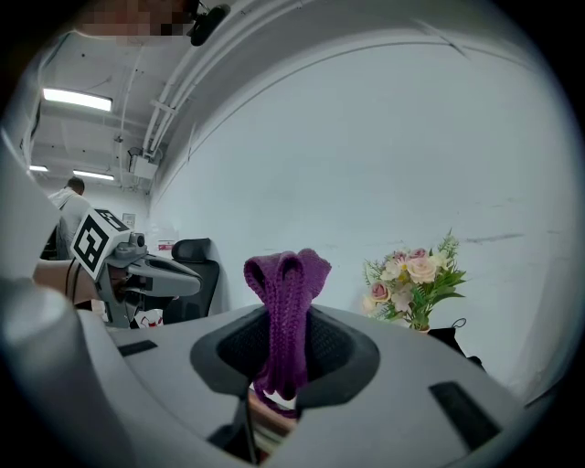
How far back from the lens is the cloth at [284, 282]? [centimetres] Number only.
9.0
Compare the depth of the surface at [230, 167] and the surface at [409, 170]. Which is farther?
surface at [230, 167]
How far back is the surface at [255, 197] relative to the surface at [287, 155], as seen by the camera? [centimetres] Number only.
8.4
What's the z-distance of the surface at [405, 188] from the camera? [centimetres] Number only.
32.9
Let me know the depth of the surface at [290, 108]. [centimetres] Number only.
57.5
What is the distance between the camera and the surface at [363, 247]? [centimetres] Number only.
39.1
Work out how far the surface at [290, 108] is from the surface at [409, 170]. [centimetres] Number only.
64.8
